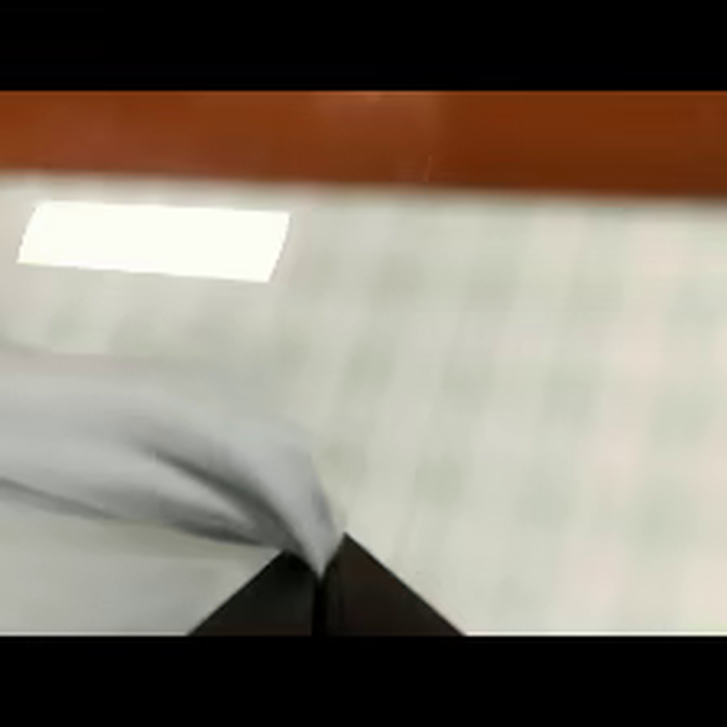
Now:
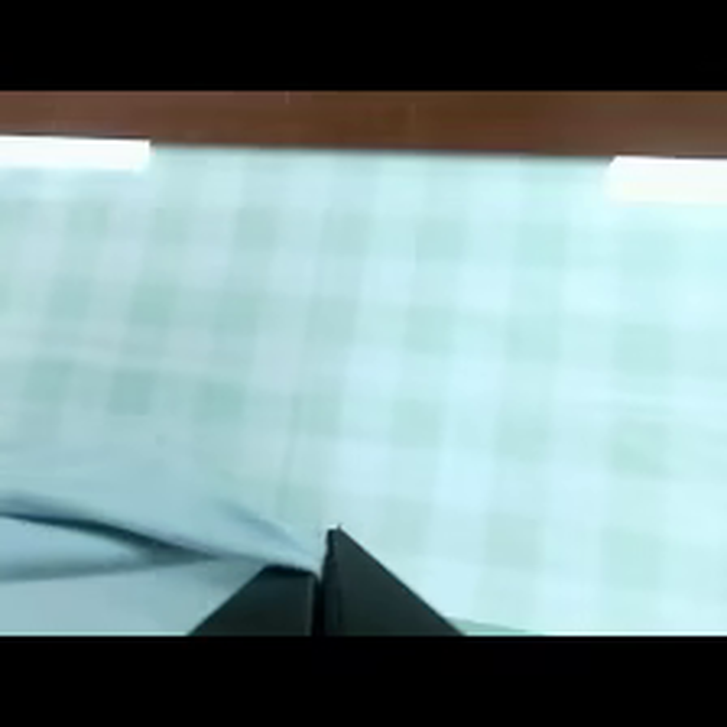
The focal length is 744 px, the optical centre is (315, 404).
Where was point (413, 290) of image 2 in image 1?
[564, 360]
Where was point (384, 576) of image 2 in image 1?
on the gripper
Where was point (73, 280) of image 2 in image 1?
[220, 328]
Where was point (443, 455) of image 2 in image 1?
[591, 529]
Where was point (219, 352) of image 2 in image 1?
[356, 404]
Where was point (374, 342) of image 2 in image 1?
[520, 407]
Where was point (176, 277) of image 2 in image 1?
[321, 332]
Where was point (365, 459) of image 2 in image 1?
[503, 524]
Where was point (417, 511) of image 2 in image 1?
[559, 586]
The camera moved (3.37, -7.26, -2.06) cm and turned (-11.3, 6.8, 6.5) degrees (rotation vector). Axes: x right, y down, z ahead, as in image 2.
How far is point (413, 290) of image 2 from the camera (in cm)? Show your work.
Match in image 1: (564, 360)
Lens distortion: small
Without the rotation = (564, 360) rotated by (11.3, -6.8, -6.5) degrees = (461, 190)
Shift in y = 190 − 290 = -100 px
Pixels from centre = 190 − 404 = -214 px
Depth = (focal length × move down − pixels from centre × move ahead) / shift = (744 × (-7.26) − (-214) × (-2.06)) / (-100) = (-5401.44 − 440.84) / (-100) = -5842.28 / (-100) = 58.4 cm
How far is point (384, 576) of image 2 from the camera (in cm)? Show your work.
Match in image 1: it moves with the camera, so can't triangulate
Depth ≈ 16.1 cm
